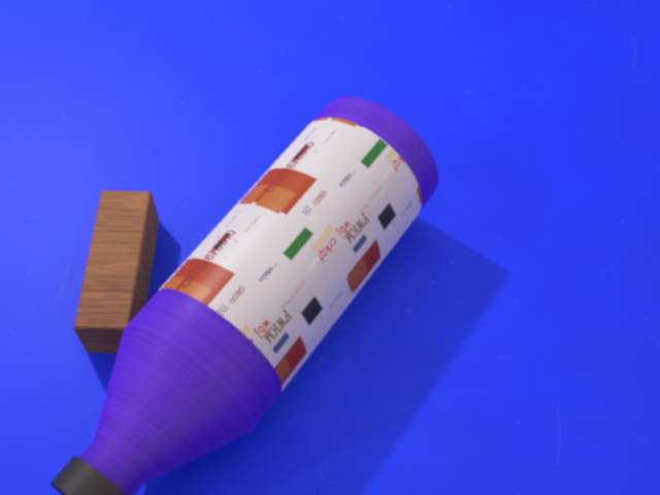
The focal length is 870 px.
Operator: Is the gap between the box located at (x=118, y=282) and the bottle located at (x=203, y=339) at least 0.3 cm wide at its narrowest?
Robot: Yes.
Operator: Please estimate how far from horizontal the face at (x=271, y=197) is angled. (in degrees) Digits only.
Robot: 22
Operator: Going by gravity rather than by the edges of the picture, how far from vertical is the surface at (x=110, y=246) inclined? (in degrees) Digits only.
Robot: 90
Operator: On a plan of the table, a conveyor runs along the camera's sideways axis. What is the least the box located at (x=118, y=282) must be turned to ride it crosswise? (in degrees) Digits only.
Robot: 1
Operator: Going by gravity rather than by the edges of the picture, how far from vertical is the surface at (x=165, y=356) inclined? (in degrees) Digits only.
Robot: 64
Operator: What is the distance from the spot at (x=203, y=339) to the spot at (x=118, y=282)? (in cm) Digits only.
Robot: 7.7
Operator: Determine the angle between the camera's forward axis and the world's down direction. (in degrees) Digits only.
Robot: 31
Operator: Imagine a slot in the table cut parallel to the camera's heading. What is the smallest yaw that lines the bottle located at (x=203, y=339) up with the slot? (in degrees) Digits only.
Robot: 34
